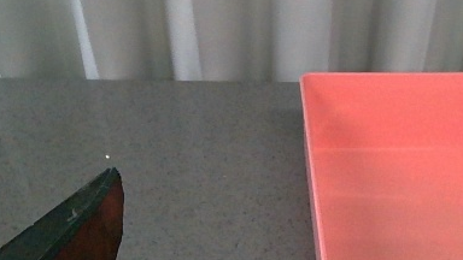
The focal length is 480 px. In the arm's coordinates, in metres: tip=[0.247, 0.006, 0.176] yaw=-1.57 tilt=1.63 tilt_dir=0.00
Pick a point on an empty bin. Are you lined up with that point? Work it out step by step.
Empty bin: at (432, 228)
Going straight down, the gripper lands: below the image
Gap right in the image ≈ 0.140 m
Gap up in the image ≈ 0.276 m
Image right, in the arm's axes = (cos(yaw), sin(yaw)) = (cos(-1.57), sin(-1.57)) = (0.001, -1.000)
Image up, in the arm's axes = (-sin(yaw), cos(yaw)) = (1.000, 0.001)
Move = gap right × image right + gap up × image up = 0.140 × (0.001, -1.000) + 0.276 × (1.000, 0.001) = (0.276, -0.140) m
Target = tip + move = (0.247, 0.006) + (0.276, -0.140) = (0.523, -0.134) m
Distance to move = √(0.276² + (-0.140)²) = 0.309 m
Lined up (within 0.02 m)? 0.309 ≥ 0.02, so no
